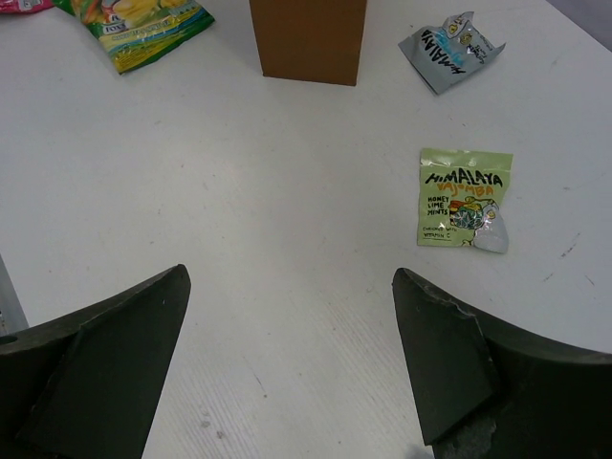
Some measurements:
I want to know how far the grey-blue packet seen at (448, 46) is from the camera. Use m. 0.433
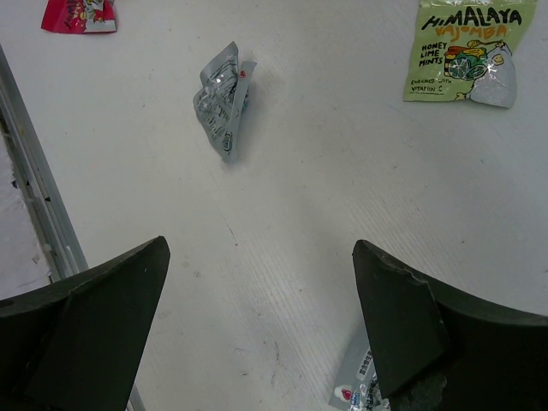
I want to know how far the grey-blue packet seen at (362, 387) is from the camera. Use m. 0.266
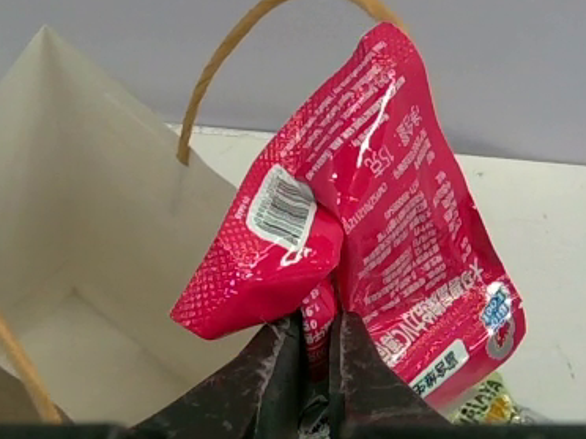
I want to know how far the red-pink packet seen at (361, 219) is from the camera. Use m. 0.130
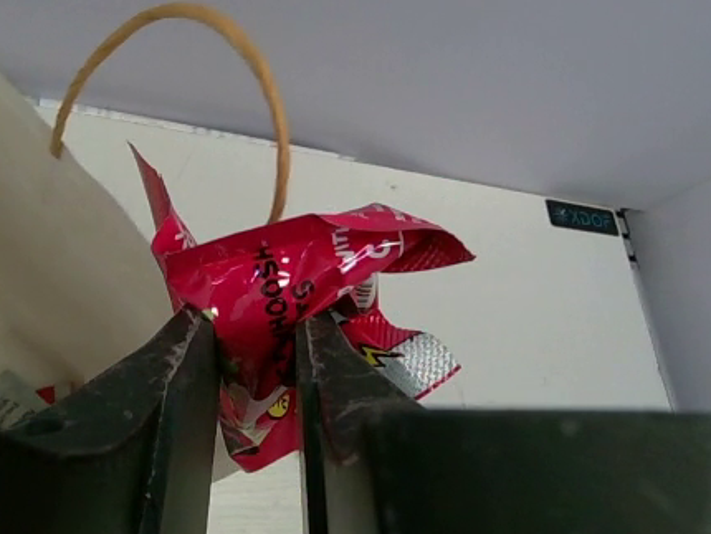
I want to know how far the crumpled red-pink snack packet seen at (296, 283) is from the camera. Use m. 0.131
